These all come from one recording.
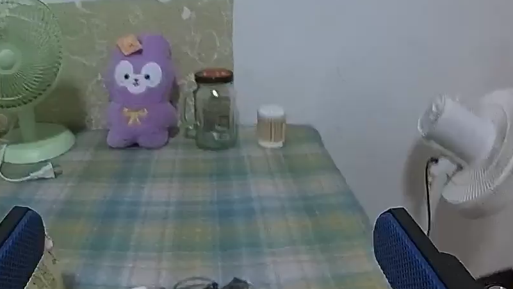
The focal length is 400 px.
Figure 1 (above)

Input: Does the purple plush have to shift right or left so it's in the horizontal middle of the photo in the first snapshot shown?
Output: right
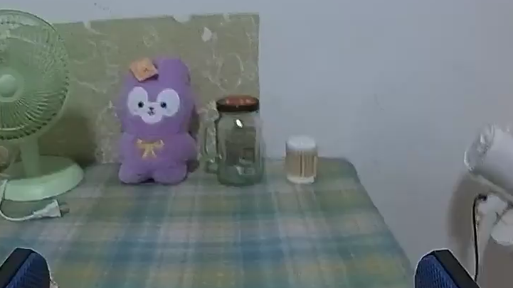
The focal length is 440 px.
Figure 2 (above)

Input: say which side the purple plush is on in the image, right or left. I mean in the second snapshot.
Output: left
